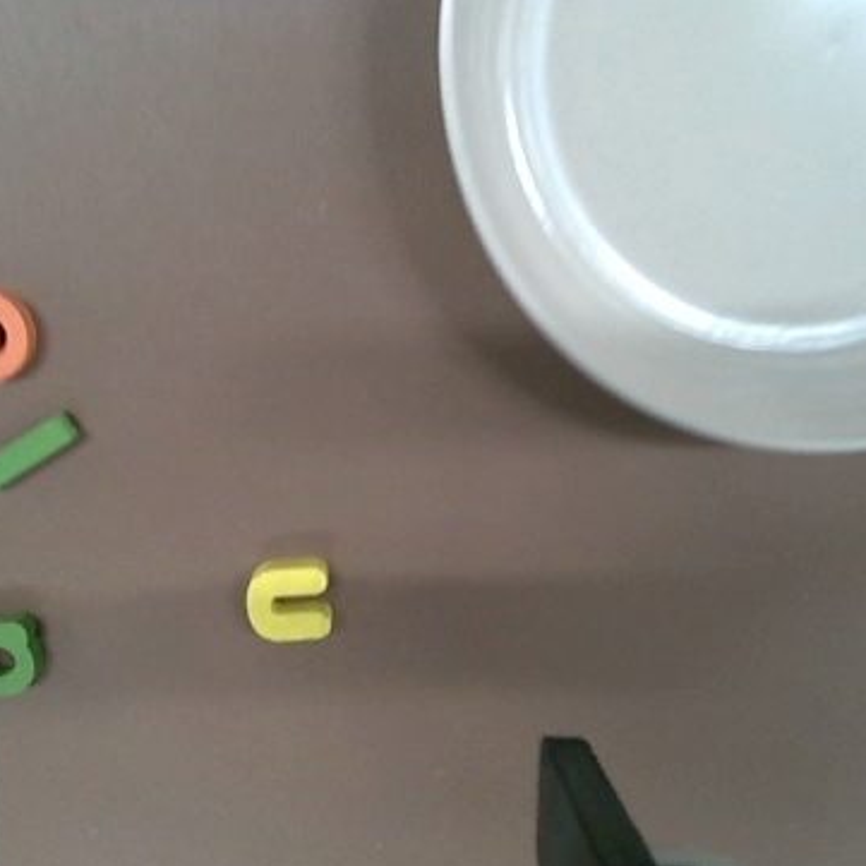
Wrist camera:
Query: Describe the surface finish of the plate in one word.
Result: Glossy
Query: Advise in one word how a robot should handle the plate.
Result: Gently
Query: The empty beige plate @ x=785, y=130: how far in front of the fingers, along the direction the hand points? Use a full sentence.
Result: To be level with the empty beige plate @ x=785, y=130, the gripper must still advance 8.5 centimeters.
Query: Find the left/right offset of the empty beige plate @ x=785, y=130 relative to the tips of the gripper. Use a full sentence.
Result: Taken left-right from the claw, the empty beige plate @ x=785, y=130 is located 12.6 centimeters to the right.
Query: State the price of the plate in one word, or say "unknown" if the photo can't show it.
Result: Unknown
